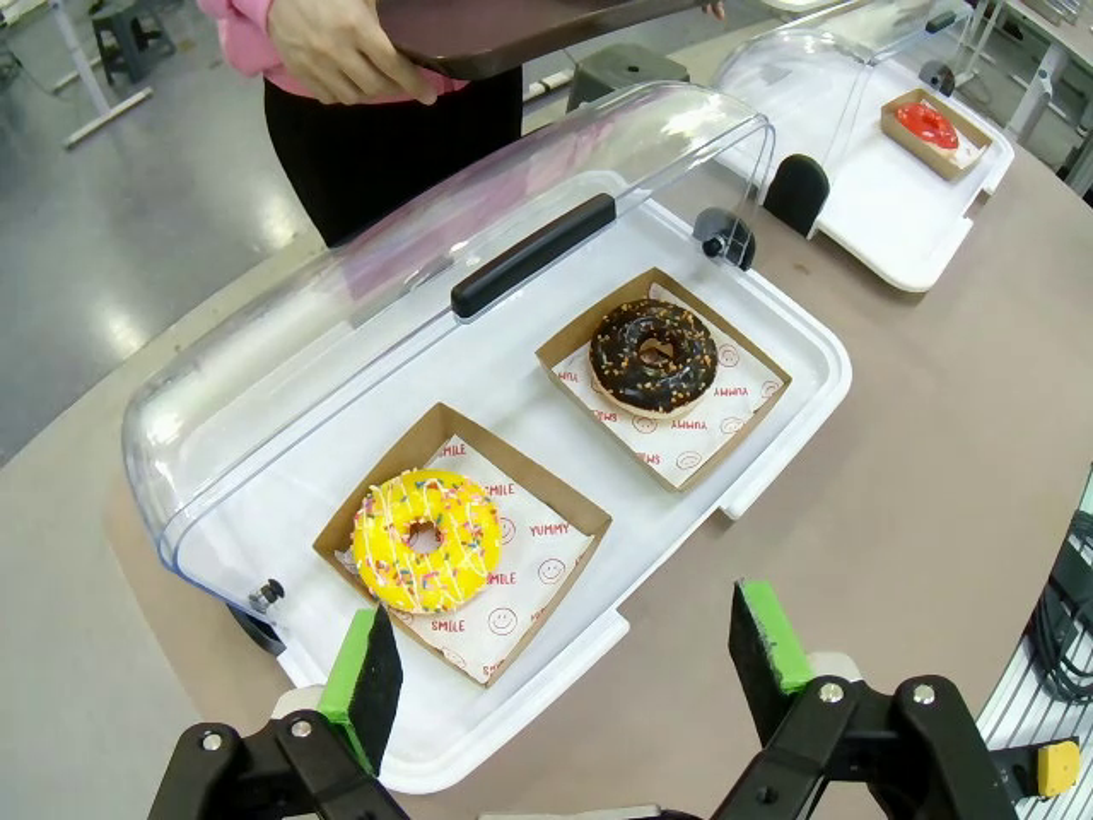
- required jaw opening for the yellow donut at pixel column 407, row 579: 0.091 metres.
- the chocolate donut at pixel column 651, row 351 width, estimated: 0.091 metres.
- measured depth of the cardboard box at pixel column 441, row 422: 0.412 metres.
